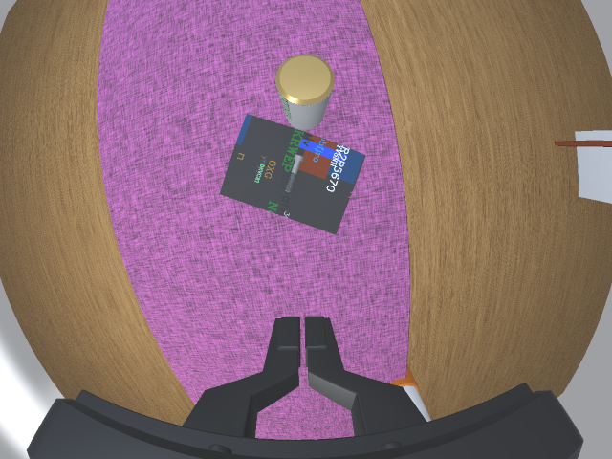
From where the picture was taken, the spot at x=481, y=353 is about 147 cm away.
Out of the book @ x=273, y=167 and the can @ x=304, y=90, the one further from the camera is the book.
The distance from the can @ x=304, y=90 to the book @ x=273, y=167 is 15 cm.
From the lens, the bolt @ x=295, y=171 is about 31 cm away.
